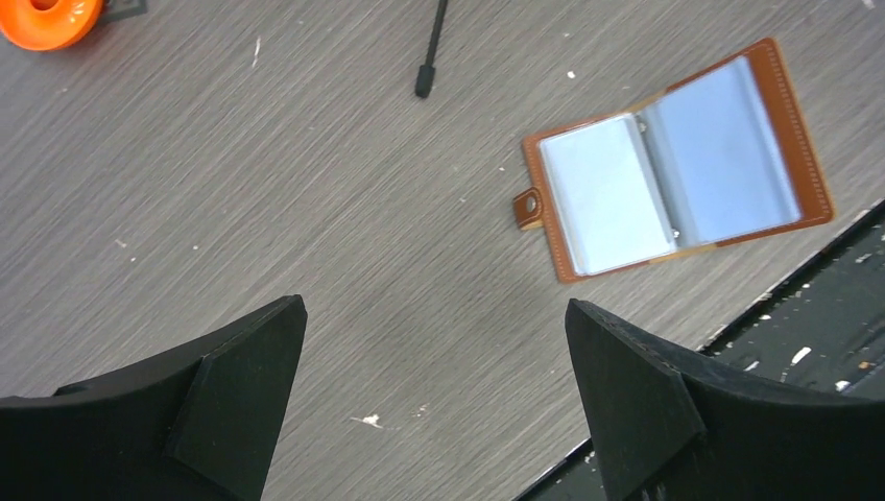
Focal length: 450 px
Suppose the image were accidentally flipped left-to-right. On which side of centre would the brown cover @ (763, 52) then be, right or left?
left
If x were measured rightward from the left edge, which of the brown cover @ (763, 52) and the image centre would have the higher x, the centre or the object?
the object
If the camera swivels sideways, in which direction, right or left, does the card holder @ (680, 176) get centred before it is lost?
right
